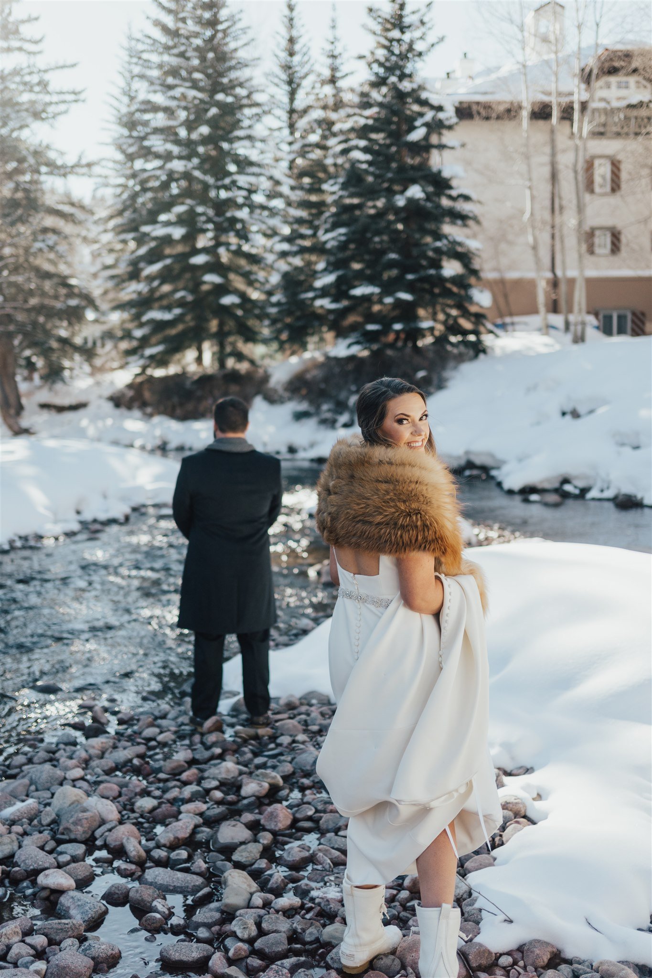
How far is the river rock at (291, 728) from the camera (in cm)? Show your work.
Endpoints: (275, 725), (304, 728)
Real size ~ 16.5 cm
Apparent size = sqrt((304 - 275)**2 + (728 - 725)**2) = 29 px
Focal length ~ 750 px
Distance from the camera = focal length * real size / apparent size = 750 * 16.5 / 29 = 426.7 cm
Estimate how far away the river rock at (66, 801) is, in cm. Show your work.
Endpoints: (50, 808), (84, 791)
Real size ~ 17.5 cm
Apparent size = sqrt((84 - 50)**2 + (808 - 791)**2) = 38 px
Distance from the camera = focal length * real size / apparent size = 750 * 17.5 / 38 = 345.4 cm
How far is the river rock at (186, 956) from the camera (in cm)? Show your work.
Endpoints: (159, 953), (213, 953)
Real size ~ 17.7 cm
Apparent size = 213 - 159 = 54 px
Distance from the camera = focal length * real size / apparent size = 750 * 17.7 / 54 = 245.8 cm
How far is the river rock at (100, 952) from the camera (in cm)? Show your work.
Endpoints: (79, 949), (120, 959)
Real size ~ 13.9 cm
Apparent size = sqrt((120 - 79)**2 + (959 - 949)**2) = 42 px
Distance from the camera = focal length * real size / apparent size = 750 * 13.9 / 42 = 248.2 cm
